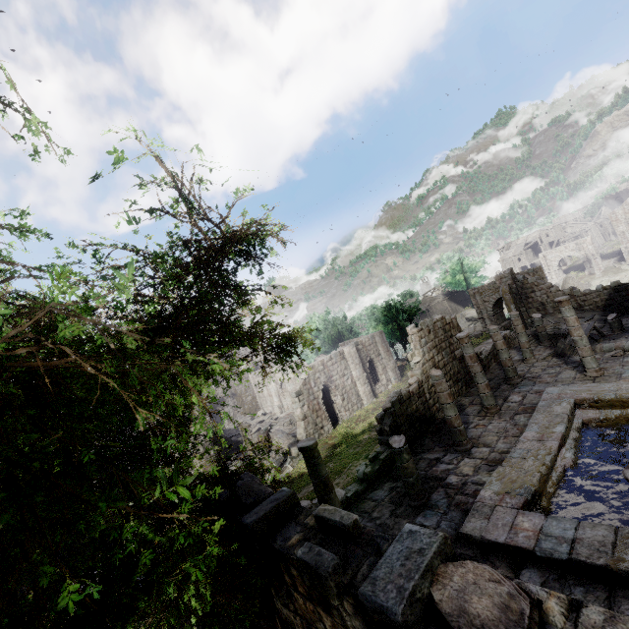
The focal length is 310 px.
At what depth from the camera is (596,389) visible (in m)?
12.9

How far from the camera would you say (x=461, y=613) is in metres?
2.20

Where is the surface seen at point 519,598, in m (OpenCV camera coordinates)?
(1.43, 1.98, 2.19)

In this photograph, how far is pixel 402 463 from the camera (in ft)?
35.4

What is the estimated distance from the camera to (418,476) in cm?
1081

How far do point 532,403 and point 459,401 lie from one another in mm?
3720

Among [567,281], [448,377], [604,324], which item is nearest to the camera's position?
[448,377]

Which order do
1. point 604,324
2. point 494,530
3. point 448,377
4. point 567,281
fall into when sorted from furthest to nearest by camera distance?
point 567,281 → point 604,324 → point 448,377 → point 494,530

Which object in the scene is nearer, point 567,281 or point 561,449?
point 561,449

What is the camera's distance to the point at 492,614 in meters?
2.10

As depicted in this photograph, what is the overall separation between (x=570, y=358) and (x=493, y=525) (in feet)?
47.7

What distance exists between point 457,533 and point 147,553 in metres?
10.2

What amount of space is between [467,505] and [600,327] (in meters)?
19.0

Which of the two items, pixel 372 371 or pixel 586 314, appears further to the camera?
pixel 372 371

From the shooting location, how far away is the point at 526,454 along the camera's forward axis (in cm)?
1067

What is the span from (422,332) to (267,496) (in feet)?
47.3

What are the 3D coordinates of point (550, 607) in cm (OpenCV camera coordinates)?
(161, 200, 214)

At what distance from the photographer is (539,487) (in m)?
9.35

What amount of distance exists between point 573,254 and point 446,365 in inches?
2146

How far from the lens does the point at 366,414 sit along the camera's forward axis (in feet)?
88.6

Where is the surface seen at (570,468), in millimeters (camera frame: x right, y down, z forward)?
(8370, 5028, 10281)

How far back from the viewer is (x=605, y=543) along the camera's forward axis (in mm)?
6699
